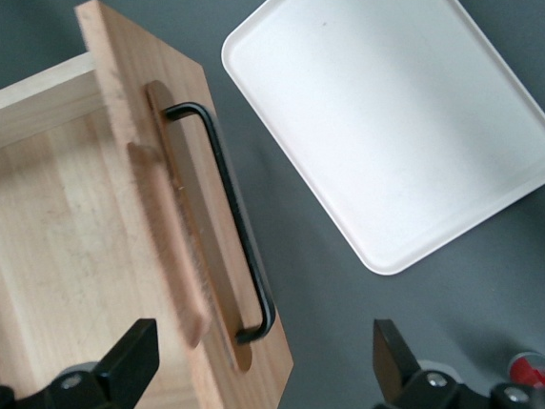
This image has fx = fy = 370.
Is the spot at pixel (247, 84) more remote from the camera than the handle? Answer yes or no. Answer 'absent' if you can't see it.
Yes
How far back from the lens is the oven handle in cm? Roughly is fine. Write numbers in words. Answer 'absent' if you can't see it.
absent
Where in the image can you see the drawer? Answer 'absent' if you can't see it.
(62, 218)
